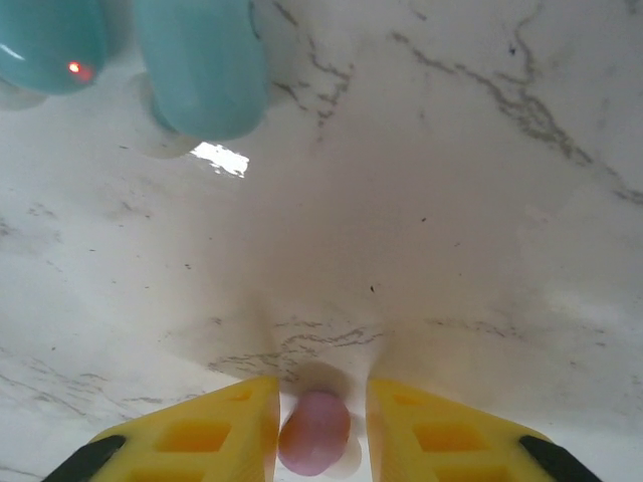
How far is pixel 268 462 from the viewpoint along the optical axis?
0.080 meters

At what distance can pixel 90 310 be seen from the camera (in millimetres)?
91

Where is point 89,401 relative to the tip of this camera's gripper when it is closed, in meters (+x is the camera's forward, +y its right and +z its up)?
(0.018, -0.068, -0.011)

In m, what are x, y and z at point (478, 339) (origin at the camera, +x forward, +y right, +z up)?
(0.079, 0.031, -0.020)

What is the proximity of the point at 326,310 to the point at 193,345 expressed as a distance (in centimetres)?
3.5

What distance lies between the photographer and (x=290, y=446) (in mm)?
85

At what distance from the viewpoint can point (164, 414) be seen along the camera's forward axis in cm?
7.1

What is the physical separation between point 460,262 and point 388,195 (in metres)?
0.018

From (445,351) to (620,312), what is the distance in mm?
32

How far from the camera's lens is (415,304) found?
76mm

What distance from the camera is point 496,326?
0.250 ft

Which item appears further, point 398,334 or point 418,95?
point 398,334

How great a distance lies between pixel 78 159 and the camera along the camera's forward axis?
0.069m

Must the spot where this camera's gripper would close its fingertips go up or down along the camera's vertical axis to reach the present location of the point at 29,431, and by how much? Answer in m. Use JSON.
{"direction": "down", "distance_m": 0.026}

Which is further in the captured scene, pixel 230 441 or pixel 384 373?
pixel 384 373

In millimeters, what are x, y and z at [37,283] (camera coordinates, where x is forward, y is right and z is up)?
(88, -65, -10)

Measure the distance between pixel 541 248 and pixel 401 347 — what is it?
3.4 cm

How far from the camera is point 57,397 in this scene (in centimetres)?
11.3

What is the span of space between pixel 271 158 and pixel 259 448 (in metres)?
0.051

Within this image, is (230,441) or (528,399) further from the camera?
(528,399)

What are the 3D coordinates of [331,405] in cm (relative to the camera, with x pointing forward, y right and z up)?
(8.9, 0.2, -3.7)

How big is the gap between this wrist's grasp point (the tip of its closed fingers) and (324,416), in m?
0.008

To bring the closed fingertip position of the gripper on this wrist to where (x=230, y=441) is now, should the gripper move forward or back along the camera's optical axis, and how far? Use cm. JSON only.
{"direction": "back", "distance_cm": 3.1}

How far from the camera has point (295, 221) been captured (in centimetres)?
7.0

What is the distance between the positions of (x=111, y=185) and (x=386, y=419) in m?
0.065
